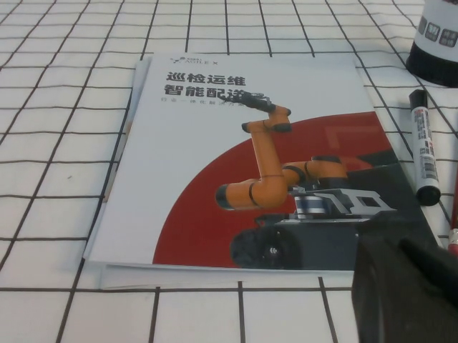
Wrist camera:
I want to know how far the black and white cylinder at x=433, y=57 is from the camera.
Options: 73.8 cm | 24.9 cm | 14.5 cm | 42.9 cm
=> 42.9 cm
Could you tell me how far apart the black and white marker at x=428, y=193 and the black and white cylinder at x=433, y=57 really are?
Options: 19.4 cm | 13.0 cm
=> 19.4 cm
